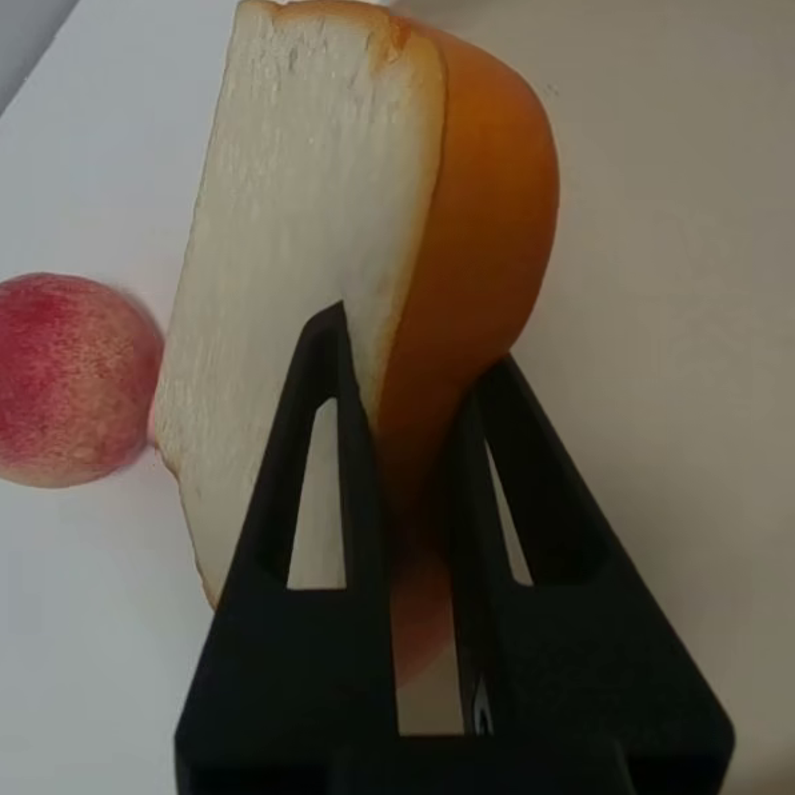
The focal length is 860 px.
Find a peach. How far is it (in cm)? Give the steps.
Position in the image: (38, 375)
Opposite edges: (19, 483), (55, 274)
Apparent span = √((55 − 19)² + (483 − 274)²) = 212 px
Real span ≈ 7.1 cm
Distance = focal length × real span / apparent span = 860 × 7.1 / 212 = 28.8 cm
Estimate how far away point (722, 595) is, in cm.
19.2
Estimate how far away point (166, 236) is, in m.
0.329
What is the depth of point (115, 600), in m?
0.331
